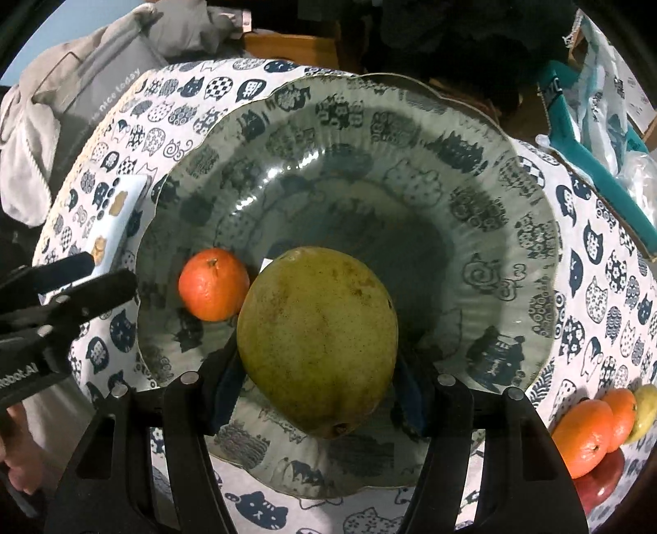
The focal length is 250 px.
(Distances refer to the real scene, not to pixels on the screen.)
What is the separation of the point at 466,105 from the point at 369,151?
9.6cm

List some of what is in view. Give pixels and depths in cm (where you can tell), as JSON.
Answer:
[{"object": "yellow fruit", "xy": [646, 406]}, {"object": "patterned grey-green plate", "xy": [472, 173], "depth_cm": 15.2}, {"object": "small orange", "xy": [214, 283], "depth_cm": 13.8}, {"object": "red apple", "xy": [604, 481]}, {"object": "large green-yellow pear", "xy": [316, 336], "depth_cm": 7.3}]

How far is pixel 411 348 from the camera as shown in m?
0.090

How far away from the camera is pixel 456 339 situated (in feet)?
0.409

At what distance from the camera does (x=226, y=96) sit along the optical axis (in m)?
0.217

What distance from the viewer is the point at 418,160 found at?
0.164 metres

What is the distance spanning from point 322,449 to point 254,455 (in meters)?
0.051

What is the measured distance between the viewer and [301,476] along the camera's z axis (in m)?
0.127

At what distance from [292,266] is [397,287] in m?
0.084

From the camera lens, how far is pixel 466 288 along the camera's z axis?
0.132 meters

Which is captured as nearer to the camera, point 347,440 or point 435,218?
point 347,440

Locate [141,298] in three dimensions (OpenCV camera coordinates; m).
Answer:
(-0.121, 0.022, 0.142)

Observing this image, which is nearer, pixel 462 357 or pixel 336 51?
pixel 462 357

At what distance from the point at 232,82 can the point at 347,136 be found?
0.159 metres

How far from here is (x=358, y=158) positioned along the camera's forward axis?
178mm

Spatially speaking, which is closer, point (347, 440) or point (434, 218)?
point (347, 440)

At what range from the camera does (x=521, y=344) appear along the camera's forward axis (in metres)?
0.109

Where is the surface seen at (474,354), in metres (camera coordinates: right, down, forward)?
(0.089, 0.050, 0.118)
